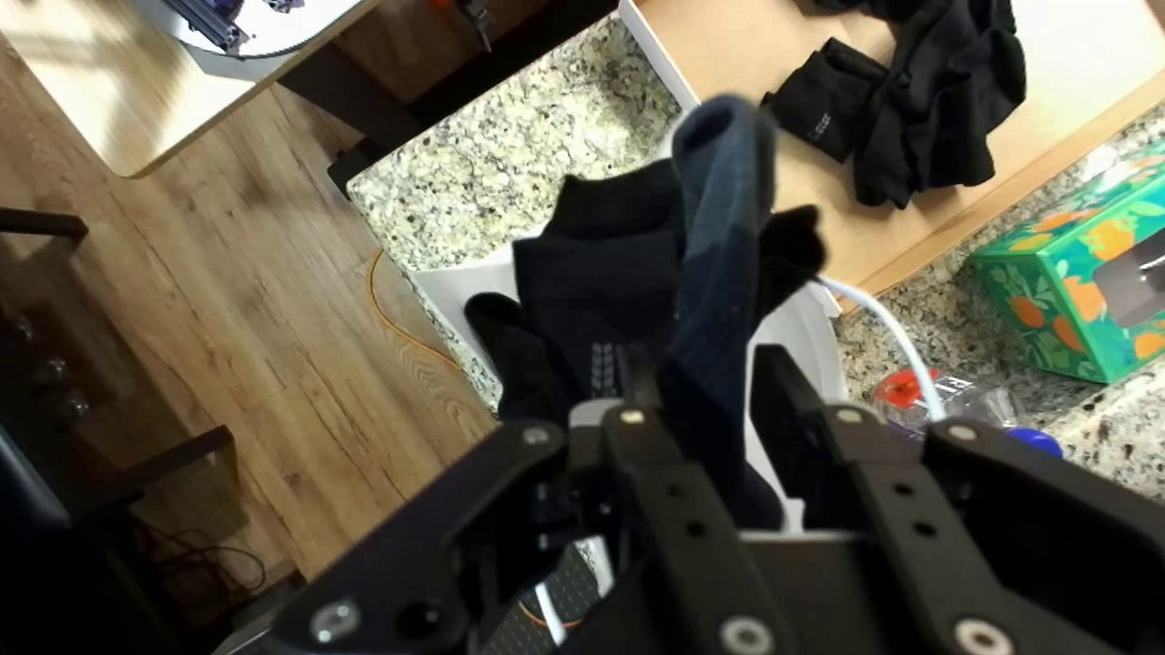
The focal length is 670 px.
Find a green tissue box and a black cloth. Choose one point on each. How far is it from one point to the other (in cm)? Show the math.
Green tissue box: at (1069, 271), depth ~ 51.0 cm
Black cloth: at (907, 116), depth ~ 55.3 cm
Offset across the image ~ 16.7 cm
Depth offset = 55.3 - 51.0 = 4.3 cm
Distance = sqrt(offset across the image**2 + depth offset**2) = sqrt(16.7**2 + 4.3**2) = 17.2 cm
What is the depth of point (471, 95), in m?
1.36
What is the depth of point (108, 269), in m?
1.44
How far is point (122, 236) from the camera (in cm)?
143.7
